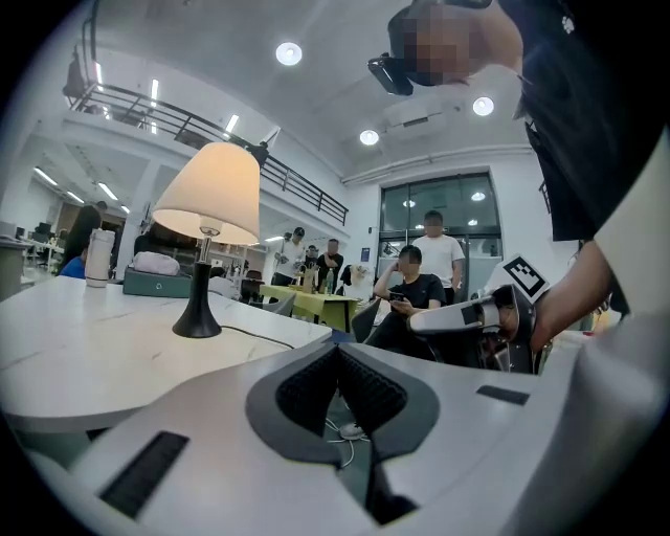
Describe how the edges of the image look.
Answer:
Dark and rounded, with fisheye distortion.
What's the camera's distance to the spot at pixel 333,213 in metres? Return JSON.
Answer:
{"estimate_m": 5.01}
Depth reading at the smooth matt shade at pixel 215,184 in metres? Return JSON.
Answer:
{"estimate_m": 0.19}
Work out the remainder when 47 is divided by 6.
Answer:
The remainder is 5, because 6 times 7 is 42.
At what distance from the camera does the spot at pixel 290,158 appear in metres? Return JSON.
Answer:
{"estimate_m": 3.69}
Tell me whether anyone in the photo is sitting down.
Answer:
Yes, someone is seated.
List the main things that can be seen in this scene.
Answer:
A lit table lamp, a white marbled table, a pale bottle, a dark green box, several people, a railing, ceiling lights and gripper jaws are in view.
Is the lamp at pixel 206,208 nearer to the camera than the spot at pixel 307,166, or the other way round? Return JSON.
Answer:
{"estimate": "lamp at pixel 206,208"}
